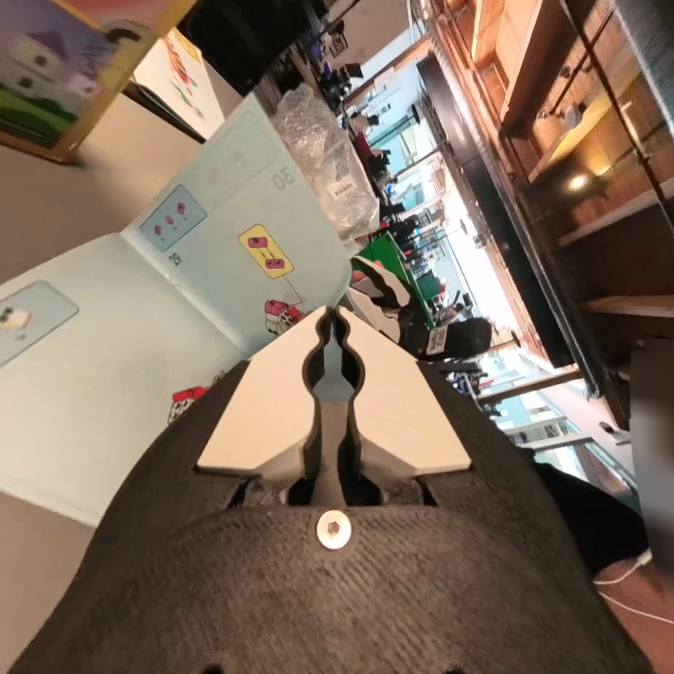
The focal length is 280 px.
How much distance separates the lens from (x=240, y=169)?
0.445ft

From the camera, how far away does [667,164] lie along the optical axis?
2.93 meters

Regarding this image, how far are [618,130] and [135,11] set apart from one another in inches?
205.39

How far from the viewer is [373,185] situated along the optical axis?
4.47 metres

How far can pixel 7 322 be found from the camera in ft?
0.36

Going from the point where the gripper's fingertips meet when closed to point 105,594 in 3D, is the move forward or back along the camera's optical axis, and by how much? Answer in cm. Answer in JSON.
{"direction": "back", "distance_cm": 10.7}

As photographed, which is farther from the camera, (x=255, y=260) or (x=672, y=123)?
(x=672, y=123)

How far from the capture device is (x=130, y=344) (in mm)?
150

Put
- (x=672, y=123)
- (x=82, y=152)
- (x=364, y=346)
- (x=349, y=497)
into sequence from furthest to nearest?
1. (x=672, y=123)
2. (x=349, y=497)
3. (x=82, y=152)
4. (x=364, y=346)

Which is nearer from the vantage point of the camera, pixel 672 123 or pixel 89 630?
pixel 89 630

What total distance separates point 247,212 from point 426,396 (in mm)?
127

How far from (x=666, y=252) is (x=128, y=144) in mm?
5276

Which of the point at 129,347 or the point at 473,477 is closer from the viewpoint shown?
the point at 473,477

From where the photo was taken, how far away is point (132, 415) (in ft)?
0.45

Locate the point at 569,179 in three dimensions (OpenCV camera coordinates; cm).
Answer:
(372.4, -252.7, 452.8)

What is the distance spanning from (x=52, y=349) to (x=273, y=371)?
105mm

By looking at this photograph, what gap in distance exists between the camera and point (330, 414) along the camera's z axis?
0.31 m

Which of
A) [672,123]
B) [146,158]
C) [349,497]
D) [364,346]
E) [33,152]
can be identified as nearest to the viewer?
[364,346]

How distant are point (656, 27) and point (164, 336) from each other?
3.03m

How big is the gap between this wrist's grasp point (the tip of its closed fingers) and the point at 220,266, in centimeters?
7.8

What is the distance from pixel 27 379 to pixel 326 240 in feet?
0.46

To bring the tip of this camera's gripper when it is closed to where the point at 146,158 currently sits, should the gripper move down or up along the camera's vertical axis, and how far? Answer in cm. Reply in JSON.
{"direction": "up", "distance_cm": 12.0}

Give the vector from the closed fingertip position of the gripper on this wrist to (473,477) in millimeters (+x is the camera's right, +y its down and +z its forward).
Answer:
(30, 46, -90)

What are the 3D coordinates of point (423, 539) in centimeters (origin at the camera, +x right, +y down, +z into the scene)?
(1.5, 3.5, 4.9)

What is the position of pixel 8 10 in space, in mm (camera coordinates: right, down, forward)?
(-111, -110, 95)

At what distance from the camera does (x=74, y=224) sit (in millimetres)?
148

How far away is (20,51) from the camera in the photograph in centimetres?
10.6
